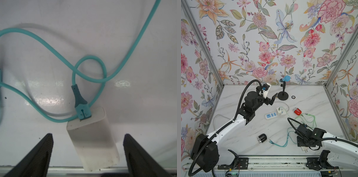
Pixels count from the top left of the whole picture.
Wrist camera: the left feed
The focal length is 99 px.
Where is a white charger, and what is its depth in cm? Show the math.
Position in the image: (92, 142)
Edges: (85, 119), (101, 168)
Size in pixels = sqrt((101 - 85)**2 + (168 - 119)**2) = 52 px
Actual size ~ 5.7 cm
Depth = focal length * actual size / size in pixels = 99 * 5.7 / 52 = 10.9 cm
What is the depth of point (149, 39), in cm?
10.5
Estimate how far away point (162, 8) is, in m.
0.098
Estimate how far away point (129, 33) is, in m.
0.104
